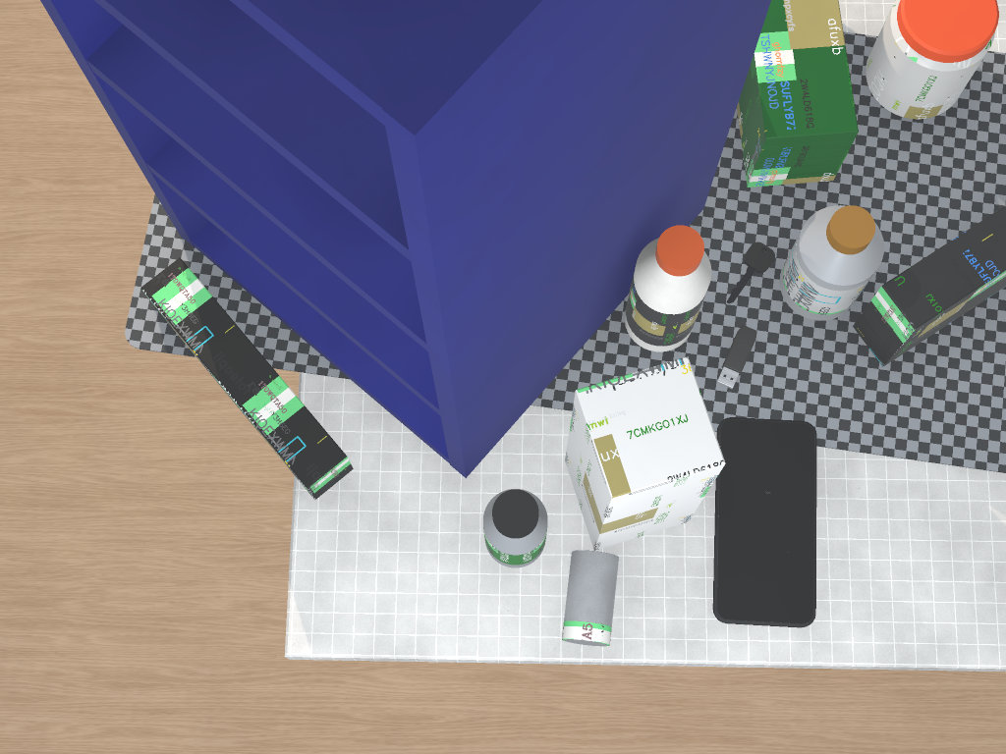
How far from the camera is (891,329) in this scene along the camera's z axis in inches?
42.40

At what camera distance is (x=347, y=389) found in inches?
44.62

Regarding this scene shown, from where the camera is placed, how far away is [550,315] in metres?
0.957

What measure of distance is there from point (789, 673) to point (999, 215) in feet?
3.423

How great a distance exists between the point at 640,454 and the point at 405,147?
396 millimetres

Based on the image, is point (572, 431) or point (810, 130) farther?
point (810, 130)

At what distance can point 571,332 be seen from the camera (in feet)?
3.472

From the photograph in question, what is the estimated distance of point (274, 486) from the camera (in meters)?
2.050

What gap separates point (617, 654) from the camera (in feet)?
3.554

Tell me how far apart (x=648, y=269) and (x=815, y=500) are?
0.214 meters

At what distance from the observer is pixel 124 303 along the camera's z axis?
211.6 cm

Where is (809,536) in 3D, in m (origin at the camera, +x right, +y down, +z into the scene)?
(0.213, 0.111, 1.093)

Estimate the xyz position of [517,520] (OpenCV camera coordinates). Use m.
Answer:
(0.009, 0.092, 1.004)

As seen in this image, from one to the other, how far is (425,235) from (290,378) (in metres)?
1.475

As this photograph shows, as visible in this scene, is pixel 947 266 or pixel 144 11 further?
pixel 947 266

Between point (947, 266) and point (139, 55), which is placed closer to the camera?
point (139, 55)

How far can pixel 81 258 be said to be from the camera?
6.997 ft
